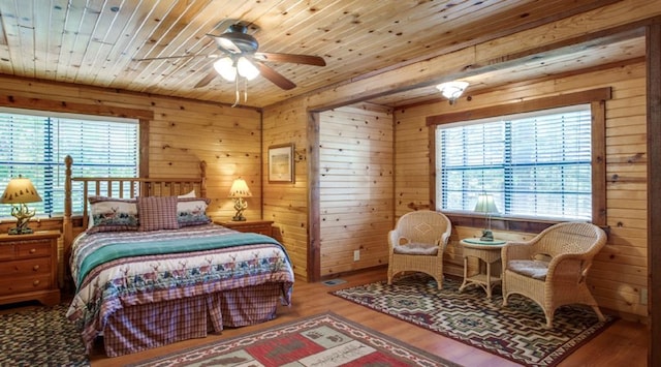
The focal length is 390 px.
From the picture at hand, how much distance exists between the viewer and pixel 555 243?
3906mm

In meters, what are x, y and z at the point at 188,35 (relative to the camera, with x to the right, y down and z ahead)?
(-1.11, -1.15, 3.01)

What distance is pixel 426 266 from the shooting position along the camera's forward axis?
179 inches

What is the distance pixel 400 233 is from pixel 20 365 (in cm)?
397

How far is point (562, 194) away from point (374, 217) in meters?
2.40

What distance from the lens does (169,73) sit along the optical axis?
407 centimetres

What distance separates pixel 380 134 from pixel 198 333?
3.69 meters

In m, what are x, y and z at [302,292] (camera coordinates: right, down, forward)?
(-0.33, 1.24, 4.41)

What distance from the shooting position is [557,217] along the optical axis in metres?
4.14

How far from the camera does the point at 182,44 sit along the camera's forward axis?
3.22 m

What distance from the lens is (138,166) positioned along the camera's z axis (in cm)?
488

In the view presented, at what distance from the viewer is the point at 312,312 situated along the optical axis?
3.70 metres

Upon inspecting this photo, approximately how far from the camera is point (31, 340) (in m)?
2.98

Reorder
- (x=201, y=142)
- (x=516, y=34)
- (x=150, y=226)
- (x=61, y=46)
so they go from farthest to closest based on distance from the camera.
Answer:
(x=201, y=142) > (x=150, y=226) > (x=61, y=46) > (x=516, y=34)

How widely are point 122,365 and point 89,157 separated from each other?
2886 mm

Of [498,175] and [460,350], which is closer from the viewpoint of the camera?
[460,350]

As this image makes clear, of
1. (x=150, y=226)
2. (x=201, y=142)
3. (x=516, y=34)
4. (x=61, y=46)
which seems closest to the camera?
(x=516, y=34)

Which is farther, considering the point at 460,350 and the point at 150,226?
the point at 150,226

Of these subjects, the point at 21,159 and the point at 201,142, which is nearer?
the point at 21,159

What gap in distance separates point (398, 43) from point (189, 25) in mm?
1643

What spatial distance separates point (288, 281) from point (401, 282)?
1840 millimetres

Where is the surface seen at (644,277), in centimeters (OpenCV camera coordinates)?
(282, 84, 345)

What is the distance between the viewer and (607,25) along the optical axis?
91.7 inches
